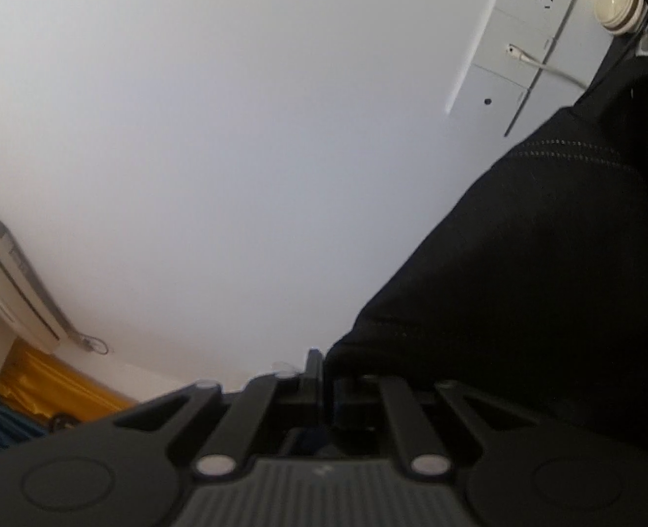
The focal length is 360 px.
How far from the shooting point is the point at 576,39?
0.28m

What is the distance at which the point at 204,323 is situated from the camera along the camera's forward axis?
41.49 inches

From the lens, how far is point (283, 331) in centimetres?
99.9

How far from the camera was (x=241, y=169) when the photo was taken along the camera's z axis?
59.1 cm

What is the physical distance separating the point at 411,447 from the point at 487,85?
453mm

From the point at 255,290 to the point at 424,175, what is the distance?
504mm

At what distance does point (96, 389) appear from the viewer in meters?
1.51

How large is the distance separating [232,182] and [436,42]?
0.41 metres

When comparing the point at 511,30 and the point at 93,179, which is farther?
the point at 93,179

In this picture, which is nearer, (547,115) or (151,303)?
(547,115)

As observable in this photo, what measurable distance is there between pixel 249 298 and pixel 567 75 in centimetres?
81.6

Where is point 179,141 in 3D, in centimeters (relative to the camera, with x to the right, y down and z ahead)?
(-24.6, -20.8, 56.1)

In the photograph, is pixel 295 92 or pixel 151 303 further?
pixel 151 303

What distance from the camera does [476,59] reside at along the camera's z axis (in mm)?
357

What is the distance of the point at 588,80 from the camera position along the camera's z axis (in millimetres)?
314

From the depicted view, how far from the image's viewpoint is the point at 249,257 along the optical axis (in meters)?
0.77

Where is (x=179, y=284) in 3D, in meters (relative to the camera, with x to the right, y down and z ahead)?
(-0.385, 0.054, 0.912)
